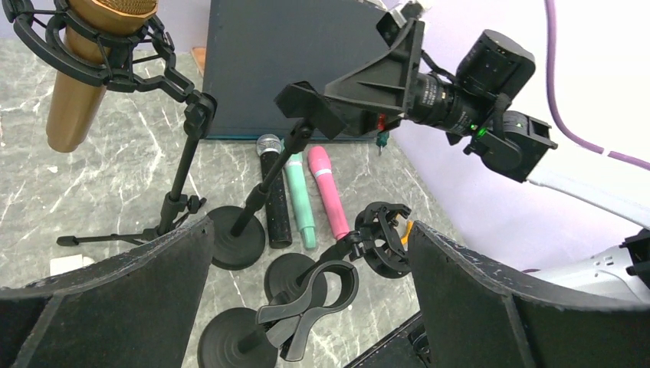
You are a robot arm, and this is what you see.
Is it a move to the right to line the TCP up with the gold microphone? no
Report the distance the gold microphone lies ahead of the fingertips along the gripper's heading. 4.8 inches.
